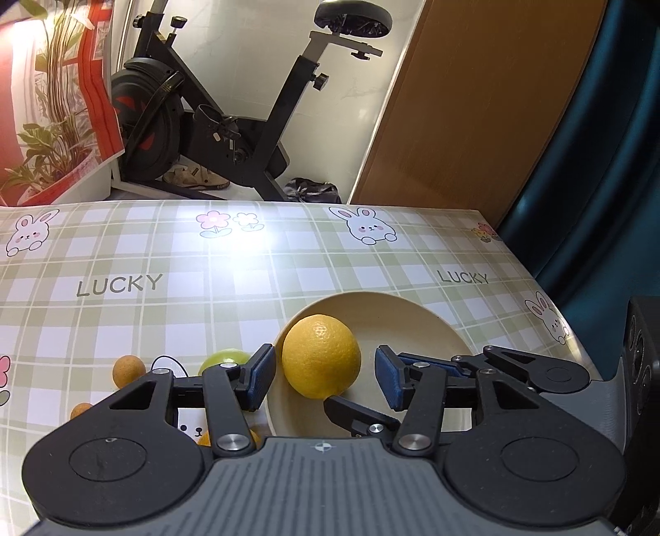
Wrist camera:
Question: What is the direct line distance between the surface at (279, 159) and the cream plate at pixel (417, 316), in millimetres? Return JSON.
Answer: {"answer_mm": 811}

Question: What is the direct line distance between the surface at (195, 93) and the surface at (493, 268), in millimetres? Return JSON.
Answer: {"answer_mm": 931}

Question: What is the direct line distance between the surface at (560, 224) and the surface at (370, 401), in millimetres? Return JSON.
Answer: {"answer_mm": 504}

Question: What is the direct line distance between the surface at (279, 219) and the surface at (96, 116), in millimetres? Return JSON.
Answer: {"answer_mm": 876}

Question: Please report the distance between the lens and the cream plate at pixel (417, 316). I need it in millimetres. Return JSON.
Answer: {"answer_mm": 278}

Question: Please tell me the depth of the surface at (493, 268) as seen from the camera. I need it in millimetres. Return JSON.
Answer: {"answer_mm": 412}

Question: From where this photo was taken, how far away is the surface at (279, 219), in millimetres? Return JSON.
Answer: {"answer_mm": 369}

